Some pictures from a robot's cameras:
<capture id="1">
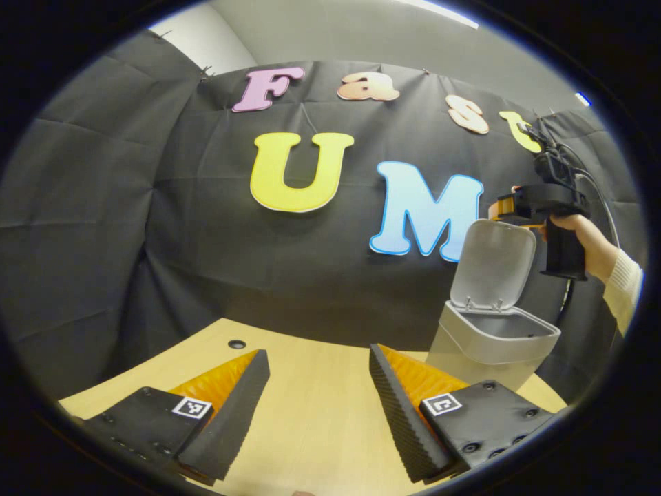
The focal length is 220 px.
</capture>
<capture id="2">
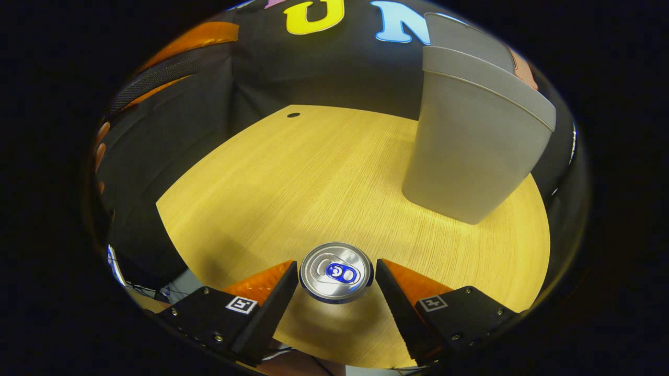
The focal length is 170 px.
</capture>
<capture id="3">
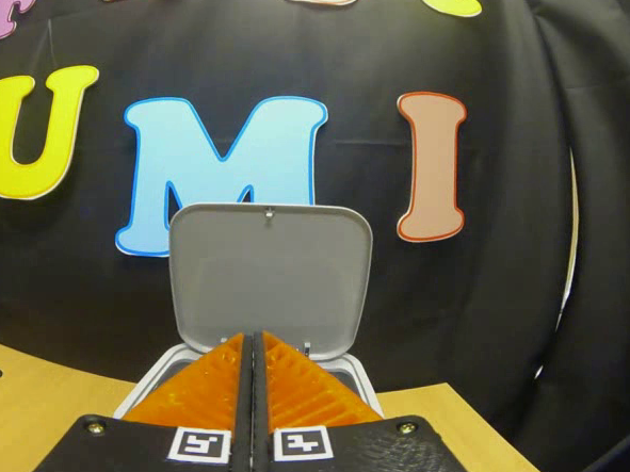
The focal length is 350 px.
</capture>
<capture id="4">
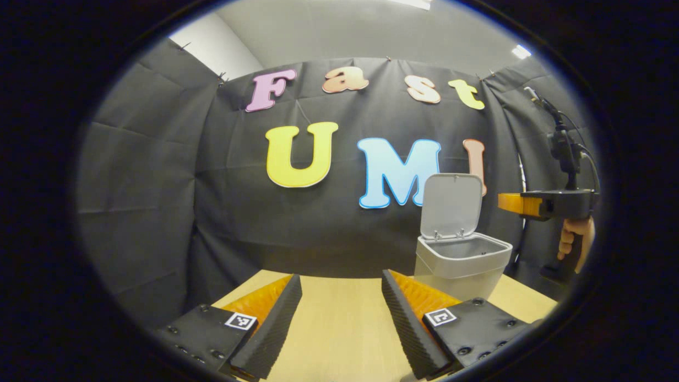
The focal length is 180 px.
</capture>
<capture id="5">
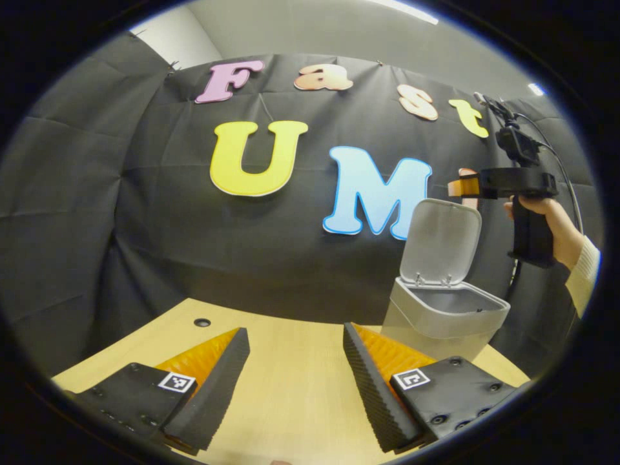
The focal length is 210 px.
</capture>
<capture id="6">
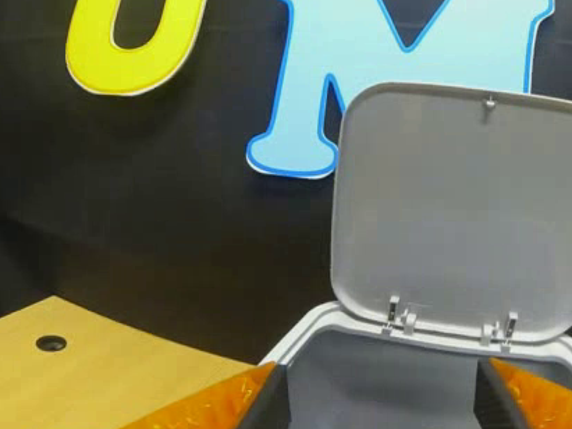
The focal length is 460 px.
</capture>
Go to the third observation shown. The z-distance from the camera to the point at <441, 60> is 55.1 centimeters.
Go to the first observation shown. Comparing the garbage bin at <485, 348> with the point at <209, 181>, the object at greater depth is the point at <209, 181>.
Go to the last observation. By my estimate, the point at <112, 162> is 64.1 centimeters from the camera.
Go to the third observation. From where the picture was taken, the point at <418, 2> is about 53.8 centimeters away.
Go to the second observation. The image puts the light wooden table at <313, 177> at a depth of 30.7 centimeters.
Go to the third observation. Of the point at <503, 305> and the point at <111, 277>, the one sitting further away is the point at <503, 305>.
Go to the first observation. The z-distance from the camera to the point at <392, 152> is 70.3 centimeters.
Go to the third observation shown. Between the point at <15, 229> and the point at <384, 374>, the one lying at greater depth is the point at <384, 374>.
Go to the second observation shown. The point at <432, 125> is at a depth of 15.8 centimeters.
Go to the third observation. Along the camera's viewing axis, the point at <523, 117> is 58.1 centimeters out.
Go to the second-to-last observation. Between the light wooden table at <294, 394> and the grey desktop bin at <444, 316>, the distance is 36.6 centimeters.
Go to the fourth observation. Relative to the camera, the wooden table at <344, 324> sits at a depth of 39.8 centimeters.
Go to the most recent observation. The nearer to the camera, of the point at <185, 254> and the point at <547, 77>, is the point at <547, 77>.
